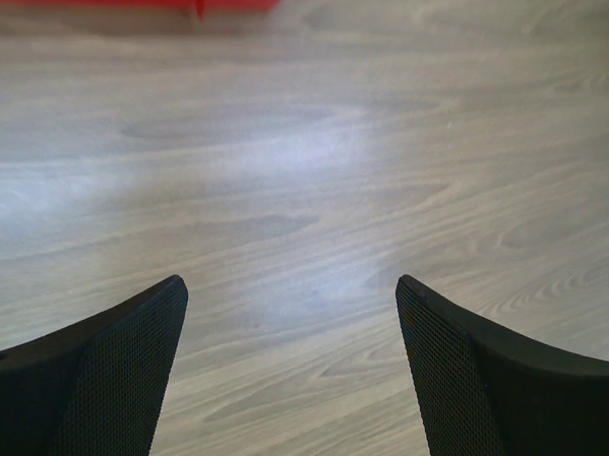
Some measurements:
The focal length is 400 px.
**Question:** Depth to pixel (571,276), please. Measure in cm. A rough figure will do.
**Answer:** Roughly 44 cm.

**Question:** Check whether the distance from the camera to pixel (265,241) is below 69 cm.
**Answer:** Yes.

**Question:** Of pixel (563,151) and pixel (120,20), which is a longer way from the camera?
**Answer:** Pixel (563,151).

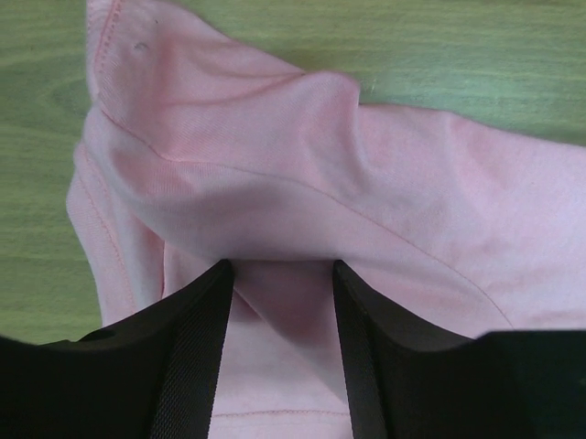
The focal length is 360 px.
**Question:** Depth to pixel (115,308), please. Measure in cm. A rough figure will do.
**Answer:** Roughly 15 cm.

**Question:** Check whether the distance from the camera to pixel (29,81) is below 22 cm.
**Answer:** Yes.

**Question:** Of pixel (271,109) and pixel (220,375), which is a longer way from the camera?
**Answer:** Pixel (220,375).

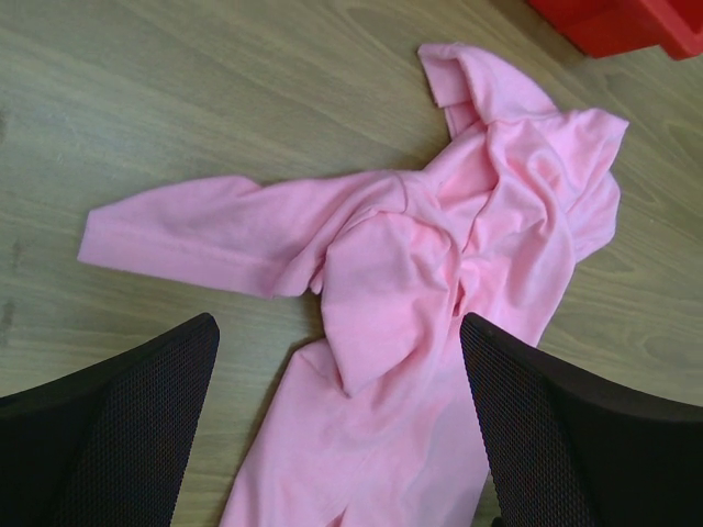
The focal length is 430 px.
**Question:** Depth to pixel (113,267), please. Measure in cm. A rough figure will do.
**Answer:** Roughly 22 cm.

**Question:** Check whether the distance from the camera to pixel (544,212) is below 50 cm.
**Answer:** Yes.

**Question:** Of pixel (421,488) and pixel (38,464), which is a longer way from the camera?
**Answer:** Pixel (421,488).

